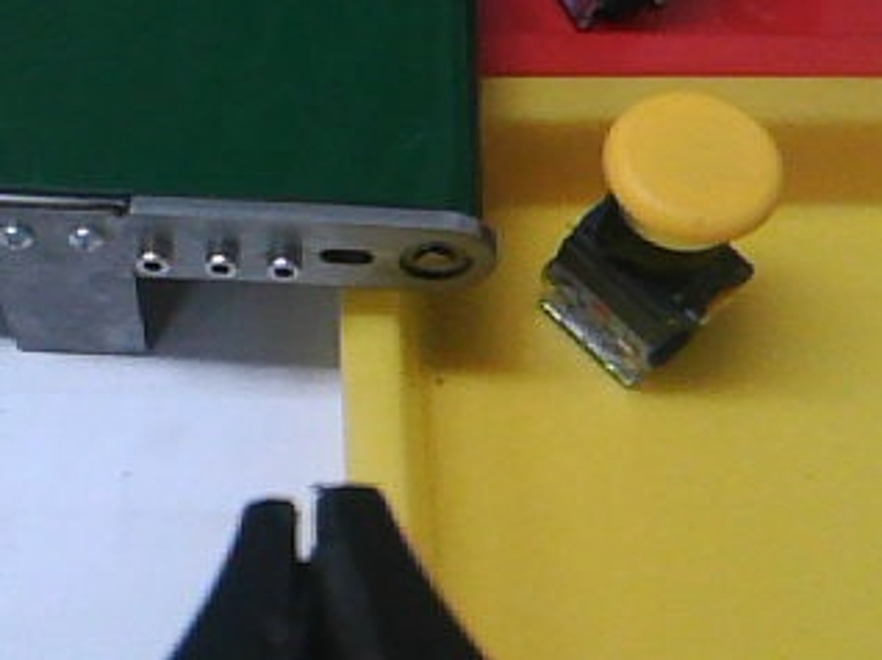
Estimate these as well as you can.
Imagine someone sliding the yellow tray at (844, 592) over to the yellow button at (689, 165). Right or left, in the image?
left
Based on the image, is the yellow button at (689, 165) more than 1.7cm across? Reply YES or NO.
YES
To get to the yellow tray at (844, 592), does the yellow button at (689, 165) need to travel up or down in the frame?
down
